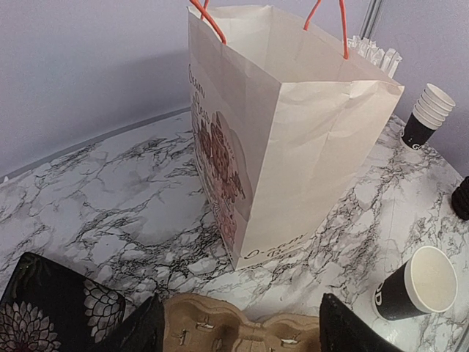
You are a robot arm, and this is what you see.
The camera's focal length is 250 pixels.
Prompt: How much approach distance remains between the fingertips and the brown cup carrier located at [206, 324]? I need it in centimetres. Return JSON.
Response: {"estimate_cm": 10.6}

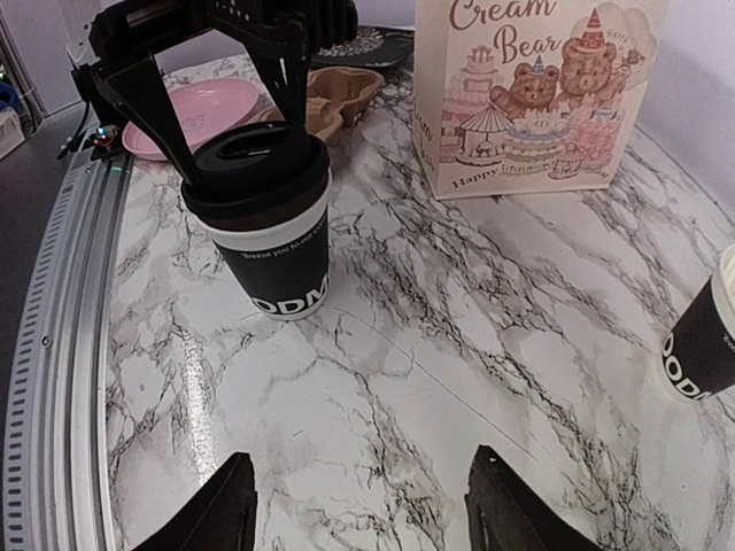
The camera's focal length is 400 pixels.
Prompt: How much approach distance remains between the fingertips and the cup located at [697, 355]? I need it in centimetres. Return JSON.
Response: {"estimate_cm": 9.2}

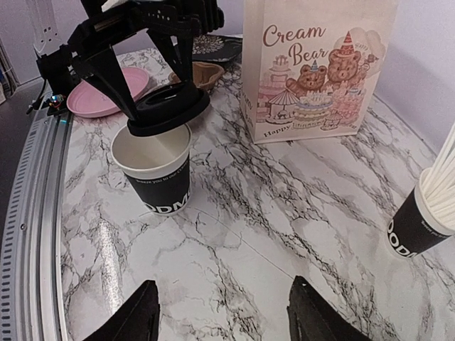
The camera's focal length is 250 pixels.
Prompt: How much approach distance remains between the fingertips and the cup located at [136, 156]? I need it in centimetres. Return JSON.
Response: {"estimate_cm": 17.6}

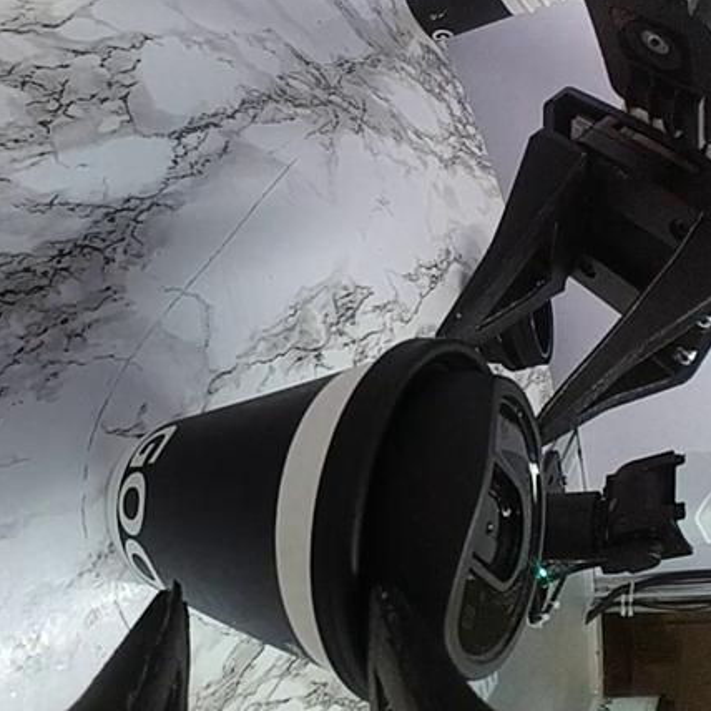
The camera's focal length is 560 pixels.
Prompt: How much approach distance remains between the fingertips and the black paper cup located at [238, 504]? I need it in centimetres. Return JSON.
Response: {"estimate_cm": 3.0}

